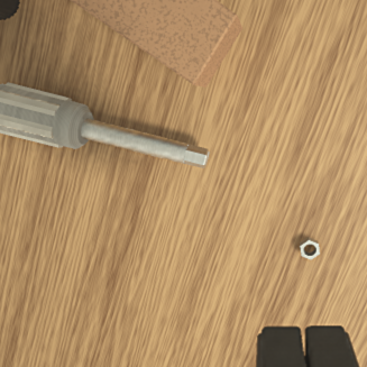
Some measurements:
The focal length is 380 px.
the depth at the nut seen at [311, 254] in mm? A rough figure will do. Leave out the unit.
194
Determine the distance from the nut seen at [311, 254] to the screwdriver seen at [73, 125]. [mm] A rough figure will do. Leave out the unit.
131
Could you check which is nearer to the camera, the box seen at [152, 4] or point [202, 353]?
box seen at [152, 4]
